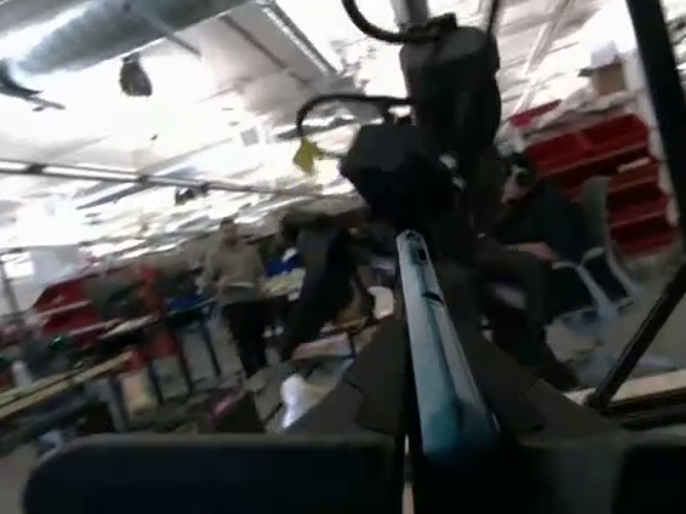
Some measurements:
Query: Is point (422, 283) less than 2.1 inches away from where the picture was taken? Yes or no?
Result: No
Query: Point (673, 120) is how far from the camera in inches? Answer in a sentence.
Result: In camera coordinates, point (673, 120) has a depth of 23.3 inches.
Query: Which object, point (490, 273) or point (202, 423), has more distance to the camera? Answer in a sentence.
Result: Of point (490, 273) and point (202, 423), the one farther from the camera is point (202, 423).
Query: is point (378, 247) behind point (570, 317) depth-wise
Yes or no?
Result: No
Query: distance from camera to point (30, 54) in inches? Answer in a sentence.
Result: The image puts point (30, 54) at a depth of 125.2 inches.
